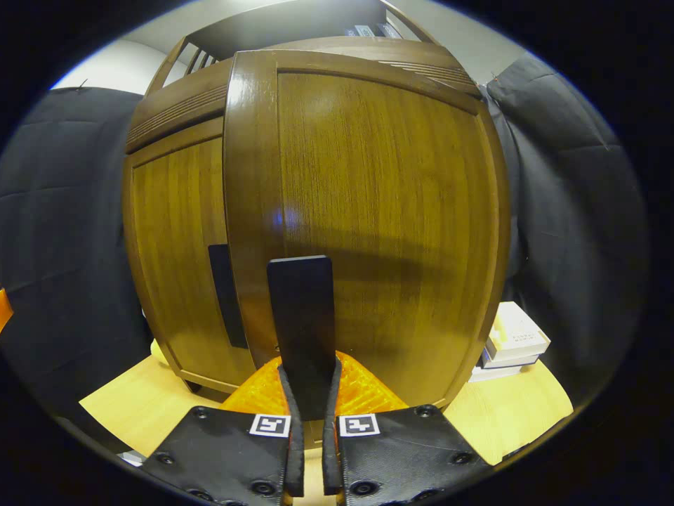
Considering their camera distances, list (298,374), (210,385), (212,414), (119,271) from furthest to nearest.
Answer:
(119,271)
(210,385)
(298,374)
(212,414)

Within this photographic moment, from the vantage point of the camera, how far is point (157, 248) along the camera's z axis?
24.9 centimetres

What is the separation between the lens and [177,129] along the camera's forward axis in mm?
211

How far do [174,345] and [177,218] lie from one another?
0.255 m

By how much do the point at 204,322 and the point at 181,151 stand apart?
274 mm

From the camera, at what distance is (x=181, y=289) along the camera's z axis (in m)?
0.258

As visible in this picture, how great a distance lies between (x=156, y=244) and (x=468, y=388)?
71.4 cm

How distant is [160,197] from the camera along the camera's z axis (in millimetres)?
232

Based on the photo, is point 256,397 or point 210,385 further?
point 210,385

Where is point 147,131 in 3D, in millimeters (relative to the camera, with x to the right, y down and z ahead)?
(-294, -229, 210)

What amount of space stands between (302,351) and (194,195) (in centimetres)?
24.1

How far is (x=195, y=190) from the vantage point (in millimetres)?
227

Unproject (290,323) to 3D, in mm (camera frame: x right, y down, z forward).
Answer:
(-24, 42, 112)

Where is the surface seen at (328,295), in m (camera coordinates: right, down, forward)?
(-0.004, 0.025, 0.116)

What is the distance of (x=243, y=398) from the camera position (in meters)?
0.076

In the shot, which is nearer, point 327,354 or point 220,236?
point 327,354

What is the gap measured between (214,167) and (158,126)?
0.543ft

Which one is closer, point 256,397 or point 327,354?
point 256,397

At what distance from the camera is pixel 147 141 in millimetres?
214

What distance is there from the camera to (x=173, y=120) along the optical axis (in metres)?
0.206

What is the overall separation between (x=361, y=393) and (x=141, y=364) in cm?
77.4

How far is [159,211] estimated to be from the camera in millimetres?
237

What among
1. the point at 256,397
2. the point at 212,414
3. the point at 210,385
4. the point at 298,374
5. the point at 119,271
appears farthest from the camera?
the point at 119,271
